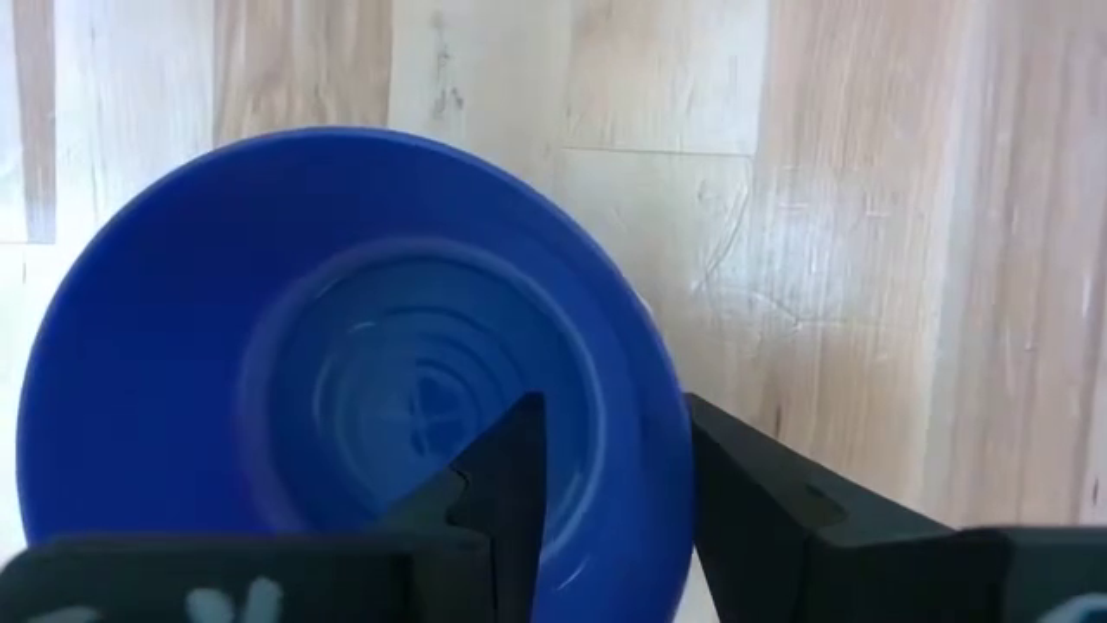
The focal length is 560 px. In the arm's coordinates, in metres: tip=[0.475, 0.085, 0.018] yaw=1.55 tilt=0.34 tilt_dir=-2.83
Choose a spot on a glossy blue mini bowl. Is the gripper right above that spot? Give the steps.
Glossy blue mini bowl: at (346, 379)
Where the gripper would land: (612, 394)
Gap right in the picture ≈ -0.066 m
Gap up in the picture ≈ 0.001 m
Picture right, in the arm's axes = (cos(yaw), sin(yaw)) = (cos(1.55), sin(1.55)) = (0.021, 1.000)
Picture up, in the arm's axes = (-sin(yaw), cos(yaw)) = (-1.000, 0.021)
Move = gap right * picture right + gap up * picture up = -0.066 * (0.021, 1.000) + 0.001 * (-1.000, 0.021) = (-0.002, -0.066) m
New position = tip + move = (0.475, 0.085) + (-0.002, -0.066) = (0.473, 0.019) m
Length of the move = sqrt((-0.002)^2 + (-0.066)^2) = 0.066 m
Lined up (within 0.02 m)? 0.066 >= 0.02, so no
